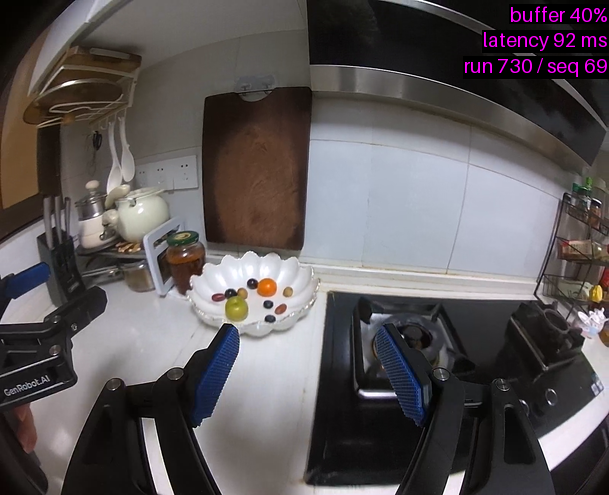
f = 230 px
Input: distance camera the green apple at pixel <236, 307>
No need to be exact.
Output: Its depth is about 0.43 m.
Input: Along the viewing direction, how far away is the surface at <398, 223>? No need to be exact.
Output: 0.54 m, roughly.
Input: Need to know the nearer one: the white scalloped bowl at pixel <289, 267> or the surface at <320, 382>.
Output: The surface at <320, 382>, I think.
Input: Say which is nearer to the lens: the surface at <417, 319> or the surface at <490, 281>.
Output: The surface at <417, 319> is closest.
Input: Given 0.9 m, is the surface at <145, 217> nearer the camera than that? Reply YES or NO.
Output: YES
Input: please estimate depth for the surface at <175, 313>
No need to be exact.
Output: Its depth is about 0.46 m.
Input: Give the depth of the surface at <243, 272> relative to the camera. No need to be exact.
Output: 0.58 m.
